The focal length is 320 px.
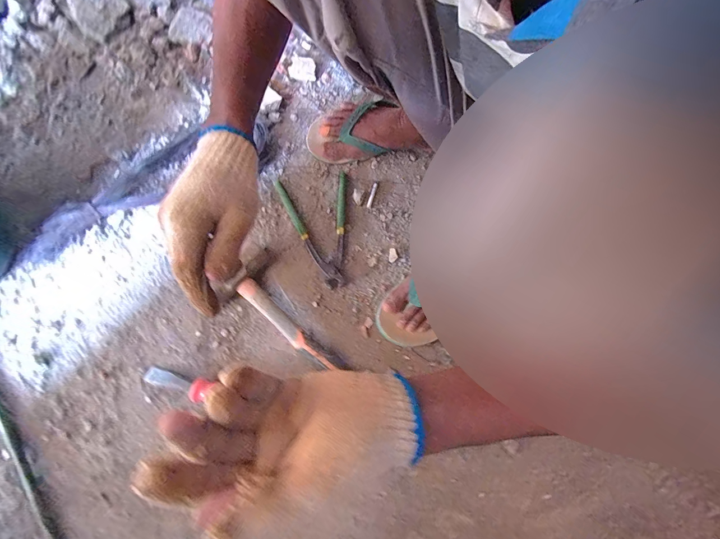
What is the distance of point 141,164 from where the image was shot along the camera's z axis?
0.562 m

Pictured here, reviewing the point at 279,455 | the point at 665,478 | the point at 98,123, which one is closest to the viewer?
the point at 279,455

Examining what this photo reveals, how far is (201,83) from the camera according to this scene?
65.0cm

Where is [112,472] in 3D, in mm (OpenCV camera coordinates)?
(-345, 282, 451)

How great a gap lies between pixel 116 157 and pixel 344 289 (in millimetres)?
474

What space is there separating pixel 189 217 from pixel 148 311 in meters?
0.328

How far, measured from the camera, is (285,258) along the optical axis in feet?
1.852

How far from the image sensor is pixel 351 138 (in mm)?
605

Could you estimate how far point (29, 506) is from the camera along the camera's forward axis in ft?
1.402

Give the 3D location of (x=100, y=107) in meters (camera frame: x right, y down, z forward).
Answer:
(-0.490, -0.307, 0.618)

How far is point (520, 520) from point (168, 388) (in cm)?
55.7

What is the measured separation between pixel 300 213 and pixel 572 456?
1.942 feet

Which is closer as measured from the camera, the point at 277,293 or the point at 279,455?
the point at 279,455

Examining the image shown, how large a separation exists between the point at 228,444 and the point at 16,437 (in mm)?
475

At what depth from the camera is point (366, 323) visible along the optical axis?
0.541 metres

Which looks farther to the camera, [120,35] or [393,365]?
[120,35]

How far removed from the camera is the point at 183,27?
667 millimetres

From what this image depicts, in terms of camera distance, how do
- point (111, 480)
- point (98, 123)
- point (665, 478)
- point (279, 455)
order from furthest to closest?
point (98, 123)
point (665, 478)
point (111, 480)
point (279, 455)

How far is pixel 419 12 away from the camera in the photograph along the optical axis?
257 millimetres

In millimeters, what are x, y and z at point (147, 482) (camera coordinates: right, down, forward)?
(-111, 111, 169)

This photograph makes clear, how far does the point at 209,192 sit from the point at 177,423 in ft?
0.623

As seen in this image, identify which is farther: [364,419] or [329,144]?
[329,144]

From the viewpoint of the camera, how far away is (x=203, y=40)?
669 mm
